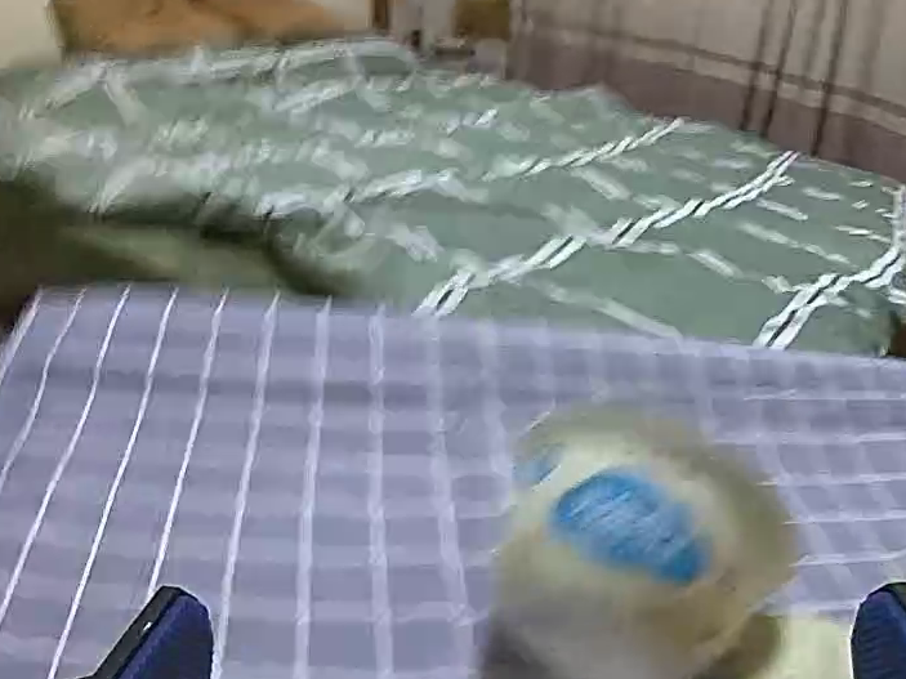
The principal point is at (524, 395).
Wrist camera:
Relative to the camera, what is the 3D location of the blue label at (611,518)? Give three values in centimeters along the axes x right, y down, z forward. (2.4, 3.6, 20.6)
